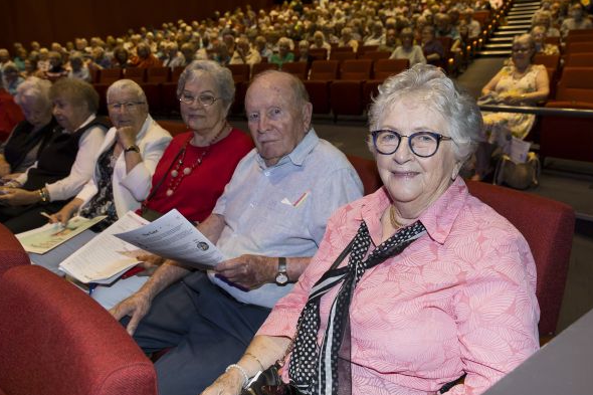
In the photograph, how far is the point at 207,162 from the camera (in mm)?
2165

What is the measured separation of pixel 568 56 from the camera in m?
5.12

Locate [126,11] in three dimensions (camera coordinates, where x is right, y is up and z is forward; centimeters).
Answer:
(-593, 649, 1672)

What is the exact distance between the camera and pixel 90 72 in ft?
31.9

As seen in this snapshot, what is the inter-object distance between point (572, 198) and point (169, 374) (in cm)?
327

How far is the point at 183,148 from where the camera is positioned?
228 centimetres

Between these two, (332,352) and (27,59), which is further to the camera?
(27,59)

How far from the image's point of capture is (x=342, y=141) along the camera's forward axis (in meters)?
5.94

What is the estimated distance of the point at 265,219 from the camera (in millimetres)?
1720

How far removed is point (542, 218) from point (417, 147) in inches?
15.1

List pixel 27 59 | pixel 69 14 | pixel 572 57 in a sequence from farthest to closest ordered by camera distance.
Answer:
1. pixel 69 14
2. pixel 27 59
3. pixel 572 57

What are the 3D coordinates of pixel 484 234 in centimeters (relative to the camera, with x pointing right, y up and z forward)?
(41, -8, 103)

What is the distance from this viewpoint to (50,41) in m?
14.7

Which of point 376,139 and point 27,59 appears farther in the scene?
point 27,59

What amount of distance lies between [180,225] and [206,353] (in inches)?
18.1

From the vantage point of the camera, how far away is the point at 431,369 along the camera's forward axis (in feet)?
3.46

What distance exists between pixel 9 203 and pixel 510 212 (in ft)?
8.56

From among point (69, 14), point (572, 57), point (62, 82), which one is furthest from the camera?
point (69, 14)

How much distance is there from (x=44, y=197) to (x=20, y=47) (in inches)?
455

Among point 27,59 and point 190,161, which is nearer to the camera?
point 190,161

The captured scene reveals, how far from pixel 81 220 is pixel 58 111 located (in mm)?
670

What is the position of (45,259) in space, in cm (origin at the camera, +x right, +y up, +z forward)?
(-114, -28, 223)

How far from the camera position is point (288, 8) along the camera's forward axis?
55.3ft
